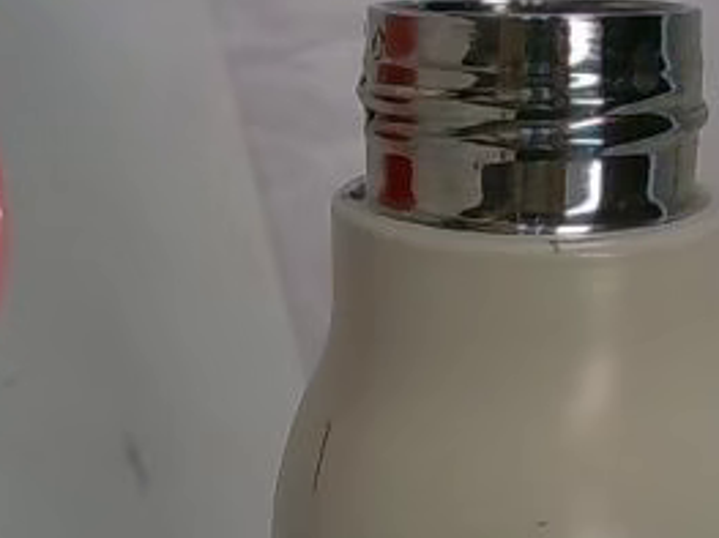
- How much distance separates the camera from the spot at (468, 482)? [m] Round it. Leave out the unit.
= 0.12
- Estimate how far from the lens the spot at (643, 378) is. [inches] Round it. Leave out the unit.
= 5
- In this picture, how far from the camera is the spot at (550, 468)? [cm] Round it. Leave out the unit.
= 12
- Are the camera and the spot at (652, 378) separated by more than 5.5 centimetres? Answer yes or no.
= Yes.
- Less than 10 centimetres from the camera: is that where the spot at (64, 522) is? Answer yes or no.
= No.
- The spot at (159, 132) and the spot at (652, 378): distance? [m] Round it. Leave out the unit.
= 0.35
